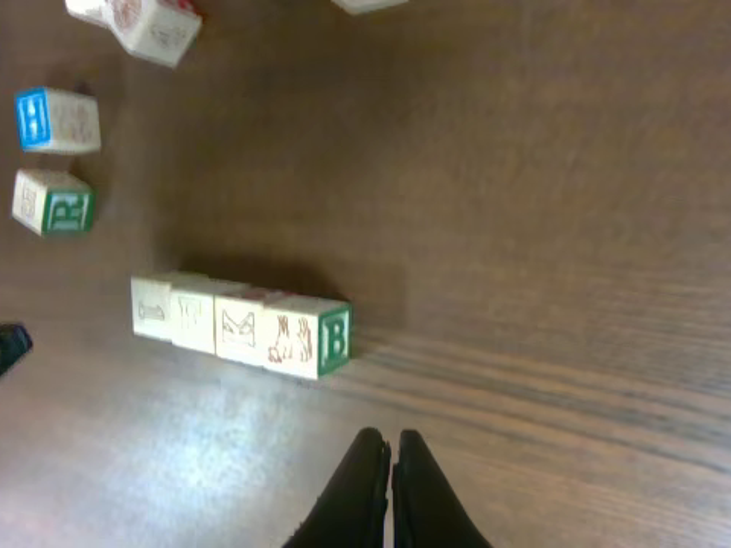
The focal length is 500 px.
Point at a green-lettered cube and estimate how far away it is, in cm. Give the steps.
Position in the image: (54, 197)
Edge pixels: (53, 171), (53, 233)
Size in the image = 233 - 171 = 62 px
Real size ≈ 4.0 cm
Depth = focal length * real size / size in the image = 500 * 4.0 / 62 = 32.3 cm
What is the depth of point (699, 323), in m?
0.176
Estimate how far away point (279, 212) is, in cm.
25.3
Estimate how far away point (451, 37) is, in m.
0.204
